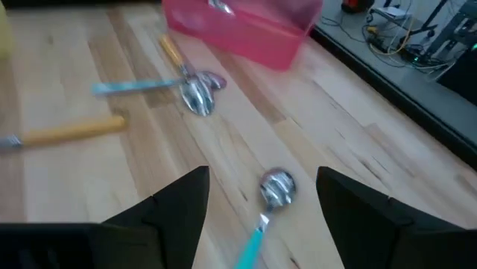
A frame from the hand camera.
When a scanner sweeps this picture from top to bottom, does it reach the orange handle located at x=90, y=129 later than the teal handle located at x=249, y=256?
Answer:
no
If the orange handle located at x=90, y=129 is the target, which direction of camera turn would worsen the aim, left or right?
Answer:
right
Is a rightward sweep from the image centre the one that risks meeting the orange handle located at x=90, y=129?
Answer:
no
